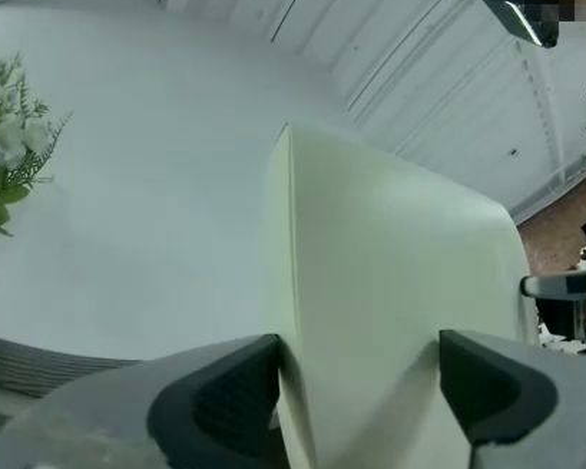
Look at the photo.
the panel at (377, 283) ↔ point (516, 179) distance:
4.447 m
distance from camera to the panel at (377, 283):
0.102 m
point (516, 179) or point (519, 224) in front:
point (516, 179)
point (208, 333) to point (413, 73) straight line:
1.941 m
